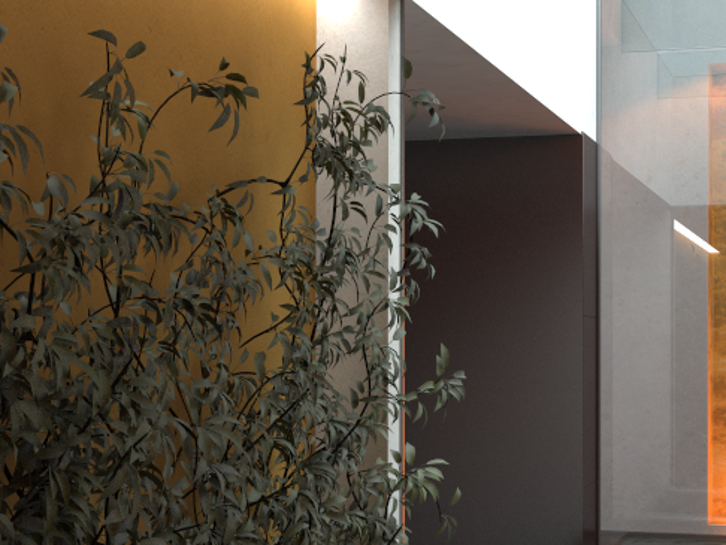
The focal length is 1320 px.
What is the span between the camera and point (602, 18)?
780 cm

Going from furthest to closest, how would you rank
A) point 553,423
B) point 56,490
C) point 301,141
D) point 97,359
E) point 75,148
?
point 553,423
point 301,141
point 75,148
point 97,359
point 56,490

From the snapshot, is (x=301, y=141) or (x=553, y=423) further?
(x=553, y=423)

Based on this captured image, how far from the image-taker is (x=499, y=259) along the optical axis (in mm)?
7456

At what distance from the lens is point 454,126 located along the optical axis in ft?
23.5

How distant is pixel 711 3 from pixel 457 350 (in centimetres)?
249

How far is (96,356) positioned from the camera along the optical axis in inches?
101

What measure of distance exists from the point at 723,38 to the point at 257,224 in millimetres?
4464

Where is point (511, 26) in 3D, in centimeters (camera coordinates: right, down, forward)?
(66, -109, 588)

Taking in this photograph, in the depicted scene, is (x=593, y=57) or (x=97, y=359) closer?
(x=97, y=359)

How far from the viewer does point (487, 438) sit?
7424 millimetres

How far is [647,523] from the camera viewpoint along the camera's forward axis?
7.55 metres

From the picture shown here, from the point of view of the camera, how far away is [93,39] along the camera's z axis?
10.4ft

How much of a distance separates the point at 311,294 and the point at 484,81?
197 centimetres

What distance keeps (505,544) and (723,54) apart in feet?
10.1

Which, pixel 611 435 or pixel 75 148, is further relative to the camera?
pixel 611 435

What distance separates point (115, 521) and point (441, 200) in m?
5.54

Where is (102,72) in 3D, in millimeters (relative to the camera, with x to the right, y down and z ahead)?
(-602, -464, 3202)

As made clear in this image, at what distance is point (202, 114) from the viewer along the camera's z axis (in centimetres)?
367

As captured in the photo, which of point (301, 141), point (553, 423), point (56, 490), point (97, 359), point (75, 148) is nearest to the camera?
point (56, 490)

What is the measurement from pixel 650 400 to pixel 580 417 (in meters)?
0.58

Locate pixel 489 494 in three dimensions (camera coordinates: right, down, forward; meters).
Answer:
(0.71, 1.26, 7.40)

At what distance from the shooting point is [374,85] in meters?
4.35
